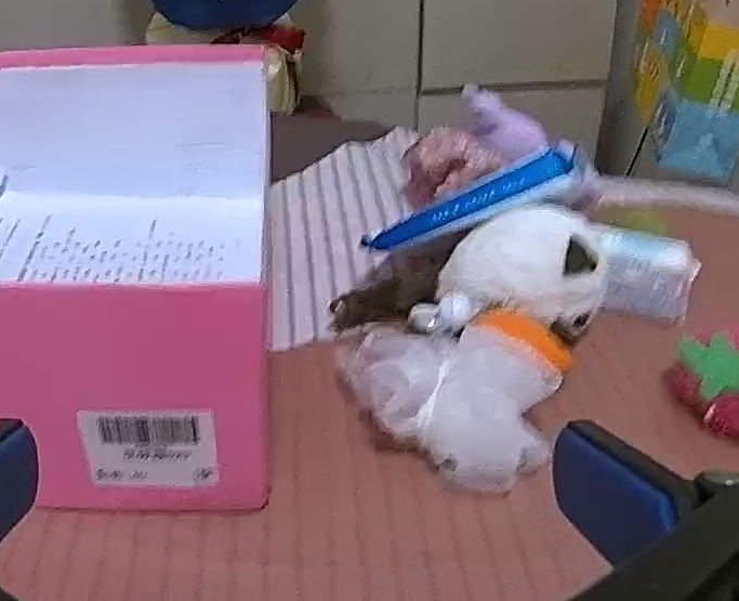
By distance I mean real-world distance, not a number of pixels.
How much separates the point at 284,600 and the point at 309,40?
996mm

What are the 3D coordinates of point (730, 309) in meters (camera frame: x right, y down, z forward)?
(0.227, 0.008, 0.471)

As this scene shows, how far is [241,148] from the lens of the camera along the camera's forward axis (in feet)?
1.723

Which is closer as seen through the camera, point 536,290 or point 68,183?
point 536,290

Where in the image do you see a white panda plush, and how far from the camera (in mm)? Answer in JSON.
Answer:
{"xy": [528, 264], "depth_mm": 390}

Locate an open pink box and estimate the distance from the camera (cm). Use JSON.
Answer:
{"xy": [20, 351], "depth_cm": 26.3}

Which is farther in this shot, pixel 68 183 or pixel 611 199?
pixel 611 199

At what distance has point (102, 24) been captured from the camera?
3.450 feet

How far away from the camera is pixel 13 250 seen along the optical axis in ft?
1.545

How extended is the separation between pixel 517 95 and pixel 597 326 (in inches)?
35.90

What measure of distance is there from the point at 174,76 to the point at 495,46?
0.840 meters

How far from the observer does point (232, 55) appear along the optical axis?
1.613ft

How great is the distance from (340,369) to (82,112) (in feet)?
0.836

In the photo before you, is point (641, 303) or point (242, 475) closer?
point (242, 475)

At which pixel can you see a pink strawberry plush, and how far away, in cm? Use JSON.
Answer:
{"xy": [734, 383], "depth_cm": 35.3}

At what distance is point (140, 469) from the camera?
29.8 centimetres

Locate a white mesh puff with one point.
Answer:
(396, 381)

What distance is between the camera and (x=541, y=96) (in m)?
1.295

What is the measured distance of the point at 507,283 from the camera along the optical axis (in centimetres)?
39.3

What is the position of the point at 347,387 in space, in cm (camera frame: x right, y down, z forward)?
(-1.0, 4.2, 39.0)

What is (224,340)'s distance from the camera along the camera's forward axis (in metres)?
0.269
